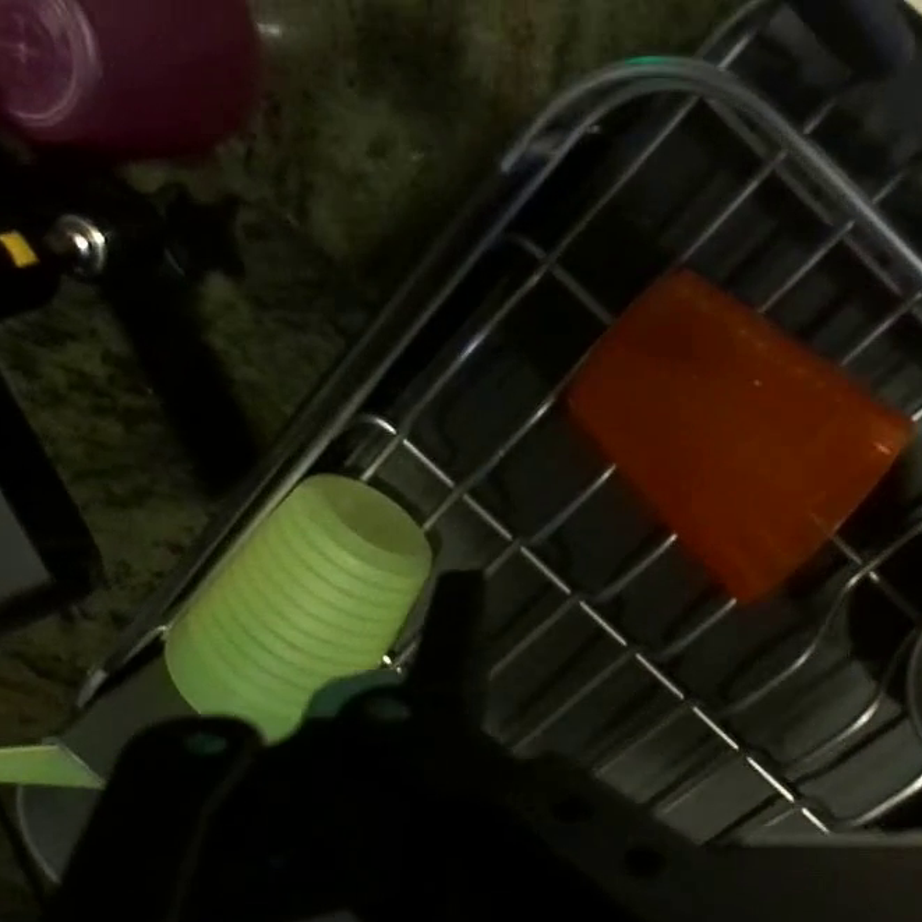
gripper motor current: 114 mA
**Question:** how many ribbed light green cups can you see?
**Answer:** just one

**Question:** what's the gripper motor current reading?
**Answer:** The gripper motor current is 114 mA.

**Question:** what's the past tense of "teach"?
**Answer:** taught

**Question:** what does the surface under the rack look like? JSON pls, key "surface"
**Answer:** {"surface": "dark mottled stone-look countertop"}

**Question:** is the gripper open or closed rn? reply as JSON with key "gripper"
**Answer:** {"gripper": "open"}

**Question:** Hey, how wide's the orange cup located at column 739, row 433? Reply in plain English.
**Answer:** Probably around 3.5 in.

